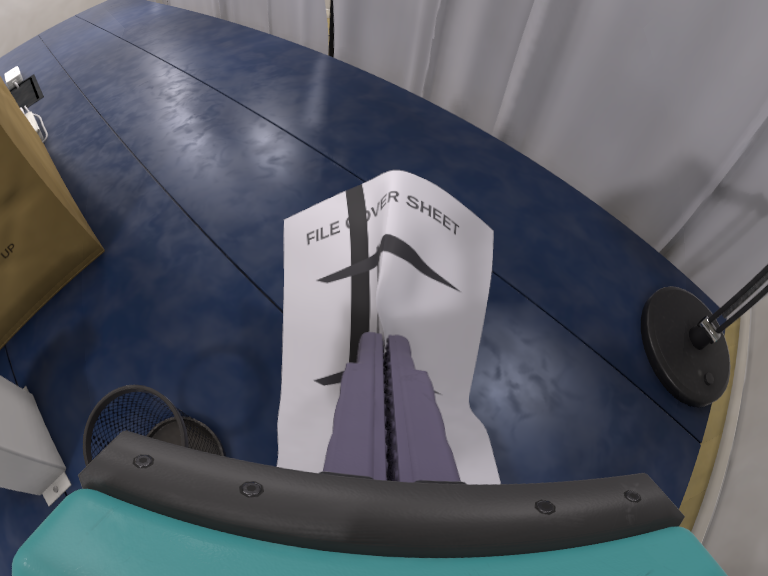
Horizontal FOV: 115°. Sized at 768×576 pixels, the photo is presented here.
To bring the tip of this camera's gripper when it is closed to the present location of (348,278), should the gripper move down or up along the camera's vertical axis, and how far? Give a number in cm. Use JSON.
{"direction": "up", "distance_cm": 4.2}

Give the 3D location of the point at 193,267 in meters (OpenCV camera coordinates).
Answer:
(-0.208, -0.022, 0.385)

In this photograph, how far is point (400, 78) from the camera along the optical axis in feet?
2.259

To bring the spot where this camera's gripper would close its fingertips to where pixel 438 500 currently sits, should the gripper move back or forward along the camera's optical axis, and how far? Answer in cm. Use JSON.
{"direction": "back", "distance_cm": 13.8}

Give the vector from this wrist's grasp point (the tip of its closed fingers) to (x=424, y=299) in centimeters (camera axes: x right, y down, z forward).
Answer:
(2.7, -2.8, 4.5)

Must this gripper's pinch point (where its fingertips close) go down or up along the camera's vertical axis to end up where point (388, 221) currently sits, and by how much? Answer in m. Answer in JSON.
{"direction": "up", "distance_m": 0.078}

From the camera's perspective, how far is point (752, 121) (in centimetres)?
29.7

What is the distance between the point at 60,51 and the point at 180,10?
43.8 cm

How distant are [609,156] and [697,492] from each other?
1.332m

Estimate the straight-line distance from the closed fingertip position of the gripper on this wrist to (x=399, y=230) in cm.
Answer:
8.1

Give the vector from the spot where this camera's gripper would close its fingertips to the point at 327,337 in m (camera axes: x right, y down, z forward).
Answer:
(-0.037, -0.003, 0.045)

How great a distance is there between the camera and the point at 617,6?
33.9 cm

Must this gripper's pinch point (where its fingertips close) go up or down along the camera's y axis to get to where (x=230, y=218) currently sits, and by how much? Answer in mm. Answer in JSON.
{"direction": "up", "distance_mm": 118}

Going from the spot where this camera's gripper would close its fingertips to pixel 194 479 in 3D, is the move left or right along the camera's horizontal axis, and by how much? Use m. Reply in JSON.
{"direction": "left", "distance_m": 0.036}

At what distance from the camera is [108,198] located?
16.90 inches

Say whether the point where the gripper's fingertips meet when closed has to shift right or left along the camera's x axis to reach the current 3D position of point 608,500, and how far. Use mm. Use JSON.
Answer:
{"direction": "right", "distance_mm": 50}

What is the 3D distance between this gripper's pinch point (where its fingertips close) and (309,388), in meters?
0.066

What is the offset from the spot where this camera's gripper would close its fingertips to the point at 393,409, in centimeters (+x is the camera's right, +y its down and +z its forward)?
(0.4, 0.5, -7.9)

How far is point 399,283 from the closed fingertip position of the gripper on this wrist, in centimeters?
4.7

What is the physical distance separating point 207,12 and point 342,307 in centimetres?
125.7
